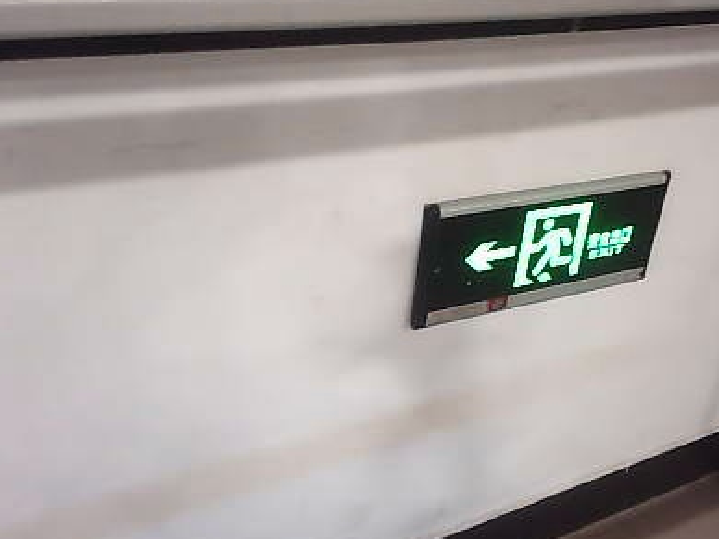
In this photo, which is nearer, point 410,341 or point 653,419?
point 410,341

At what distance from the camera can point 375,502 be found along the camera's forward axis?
116.9 centimetres

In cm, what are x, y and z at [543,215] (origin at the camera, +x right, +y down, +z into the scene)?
(22.8, -6.7, 102.6)

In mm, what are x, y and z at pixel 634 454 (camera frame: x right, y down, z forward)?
(485, 327, 1463)

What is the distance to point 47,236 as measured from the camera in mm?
752

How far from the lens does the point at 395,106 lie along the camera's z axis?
852mm

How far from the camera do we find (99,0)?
0.325 meters

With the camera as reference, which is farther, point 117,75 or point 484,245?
point 484,245

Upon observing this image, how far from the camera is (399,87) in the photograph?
2.772ft

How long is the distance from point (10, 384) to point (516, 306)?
602mm

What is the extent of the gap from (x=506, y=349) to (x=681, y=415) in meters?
0.527

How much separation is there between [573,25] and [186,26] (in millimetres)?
212

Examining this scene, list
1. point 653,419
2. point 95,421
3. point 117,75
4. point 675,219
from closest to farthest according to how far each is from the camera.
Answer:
point 117,75 → point 95,421 → point 675,219 → point 653,419

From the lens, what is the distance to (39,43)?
1.081 feet

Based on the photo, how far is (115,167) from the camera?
2.459 feet

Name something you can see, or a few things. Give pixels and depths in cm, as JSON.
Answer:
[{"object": "matte white wall", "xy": [141, 369], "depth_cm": 86.7}]

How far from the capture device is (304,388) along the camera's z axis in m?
0.989

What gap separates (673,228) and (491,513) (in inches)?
20.86
